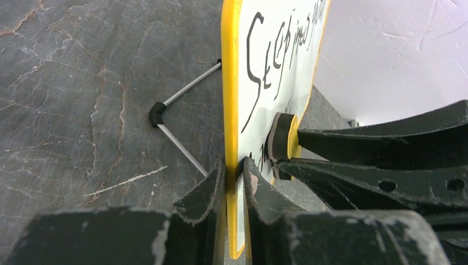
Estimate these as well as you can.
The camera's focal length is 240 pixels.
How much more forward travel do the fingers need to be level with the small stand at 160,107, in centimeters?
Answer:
~8.8 centimeters.
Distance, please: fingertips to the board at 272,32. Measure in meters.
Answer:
~0.080 meters.
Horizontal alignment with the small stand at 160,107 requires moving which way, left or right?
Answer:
Left.
